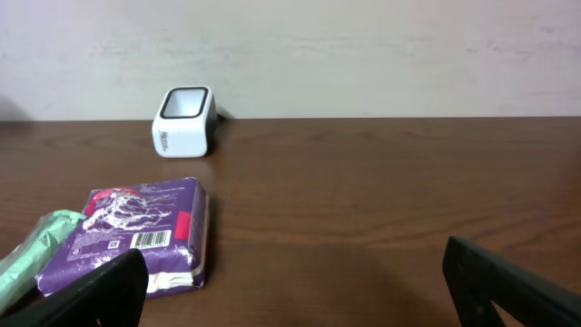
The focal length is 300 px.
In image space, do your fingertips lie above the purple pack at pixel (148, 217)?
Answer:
no
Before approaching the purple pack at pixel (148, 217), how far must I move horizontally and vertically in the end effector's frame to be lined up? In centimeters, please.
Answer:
left by 13.4 centimeters, then down by 9.3 centimeters
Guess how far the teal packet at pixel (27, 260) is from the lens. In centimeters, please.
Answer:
~27.6 centimeters
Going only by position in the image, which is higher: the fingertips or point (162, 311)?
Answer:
the fingertips
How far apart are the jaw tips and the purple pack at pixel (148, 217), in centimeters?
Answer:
~22.9 centimeters
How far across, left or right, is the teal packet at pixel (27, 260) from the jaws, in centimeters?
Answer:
left by 24.7 centimeters
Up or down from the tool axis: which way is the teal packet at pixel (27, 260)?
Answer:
down
